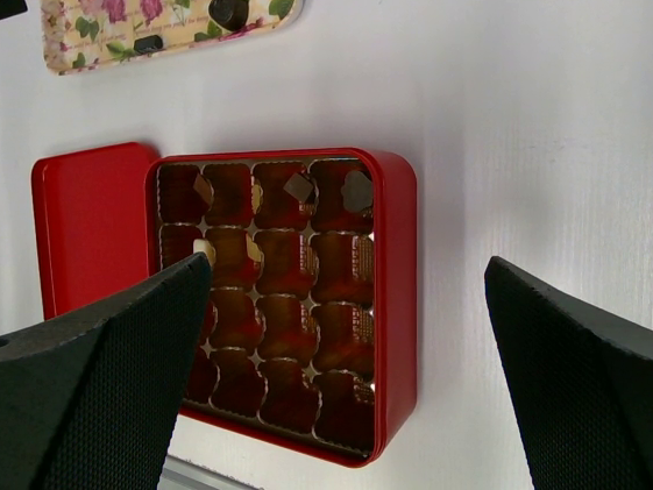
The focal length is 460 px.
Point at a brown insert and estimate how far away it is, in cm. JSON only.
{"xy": [289, 321], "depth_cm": 31.2}
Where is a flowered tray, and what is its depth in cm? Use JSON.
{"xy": [103, 4], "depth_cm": 41.0}
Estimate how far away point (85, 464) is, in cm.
8.3
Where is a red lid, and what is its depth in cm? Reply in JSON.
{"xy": [90, 192], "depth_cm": 44.2}
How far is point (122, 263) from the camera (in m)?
0.43
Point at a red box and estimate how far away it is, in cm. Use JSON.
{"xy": [98, 215], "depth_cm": 43.9}
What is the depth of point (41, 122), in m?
0.47
